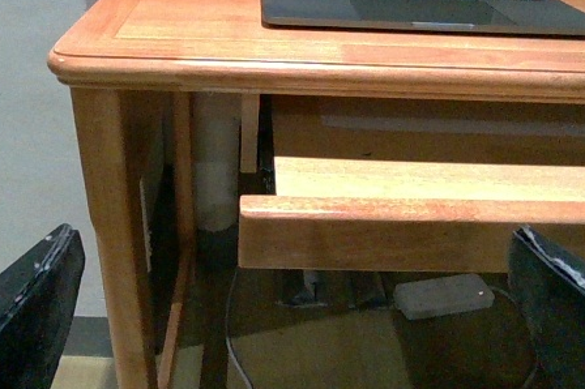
From where this photo was taken, how far away is the pull-out wooden tray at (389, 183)?
(a) 15.3 inches (b) 32.5 inches
a
Do we move right or left to line up with the pull-out wooden tray?
(a) right (b) left
a
